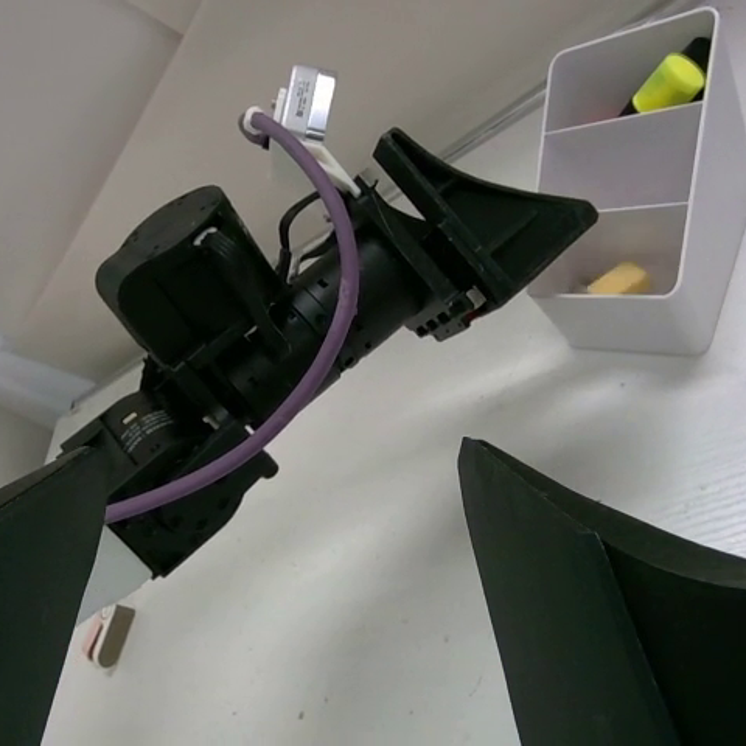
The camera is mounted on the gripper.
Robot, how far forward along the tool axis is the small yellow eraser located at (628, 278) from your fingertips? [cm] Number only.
21.7
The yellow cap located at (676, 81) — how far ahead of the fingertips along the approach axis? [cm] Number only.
25.6
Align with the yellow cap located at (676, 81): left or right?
right
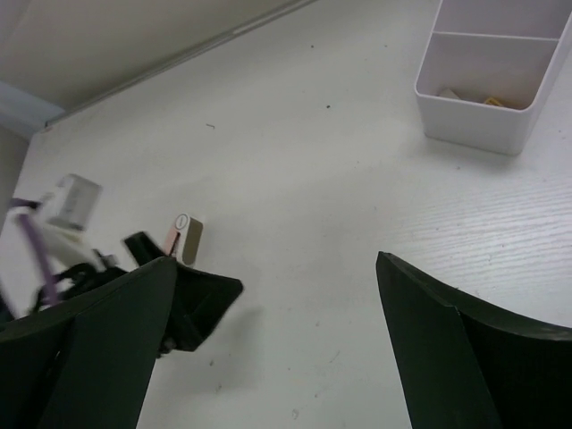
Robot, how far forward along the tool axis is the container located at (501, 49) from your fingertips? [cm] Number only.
19.9
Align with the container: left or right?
right
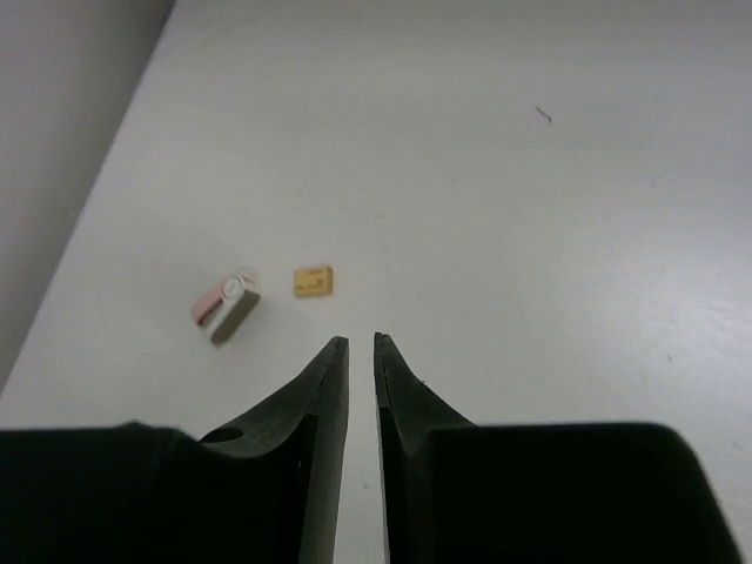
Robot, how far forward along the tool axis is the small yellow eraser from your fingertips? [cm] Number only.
18.0
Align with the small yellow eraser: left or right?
left
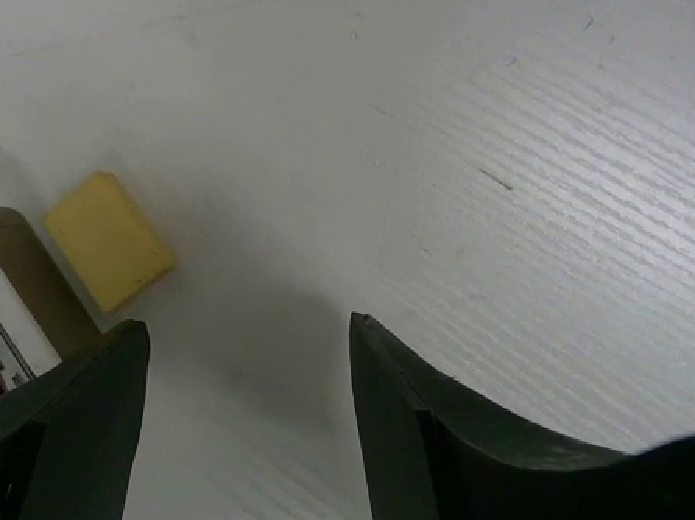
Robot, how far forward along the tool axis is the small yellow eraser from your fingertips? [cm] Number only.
2.9
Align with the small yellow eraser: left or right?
left
